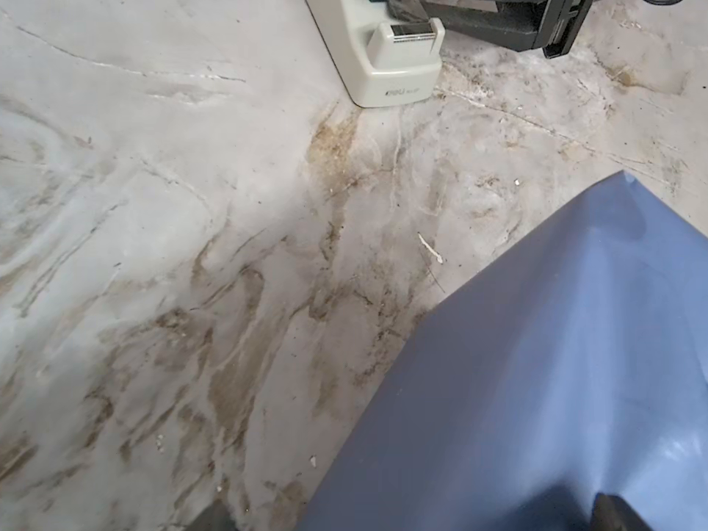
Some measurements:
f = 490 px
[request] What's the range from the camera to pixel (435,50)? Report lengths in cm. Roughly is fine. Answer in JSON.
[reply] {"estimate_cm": 26}
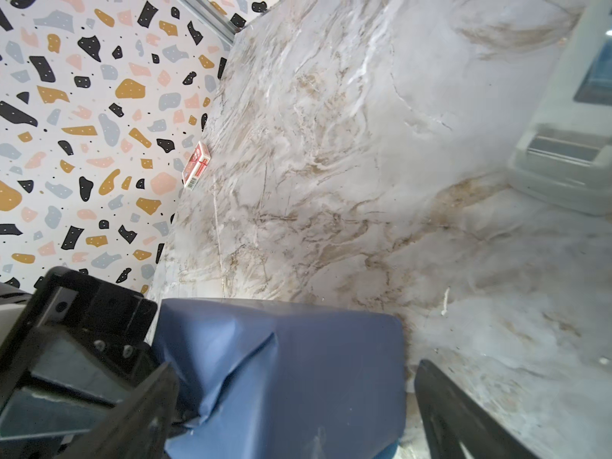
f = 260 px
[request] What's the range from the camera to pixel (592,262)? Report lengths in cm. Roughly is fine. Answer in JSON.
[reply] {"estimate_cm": 15}
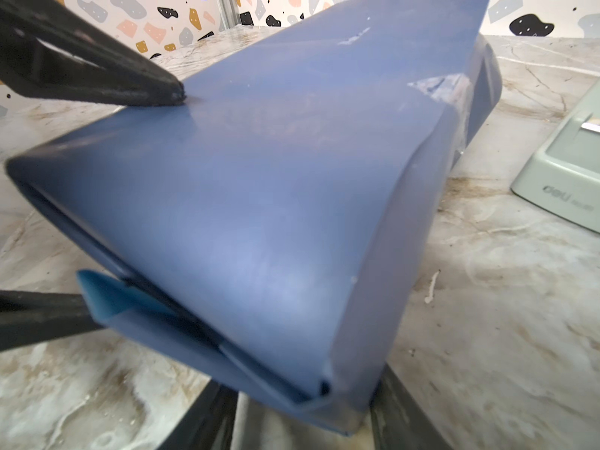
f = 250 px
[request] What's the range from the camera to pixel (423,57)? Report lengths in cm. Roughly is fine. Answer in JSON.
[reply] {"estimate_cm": 10}
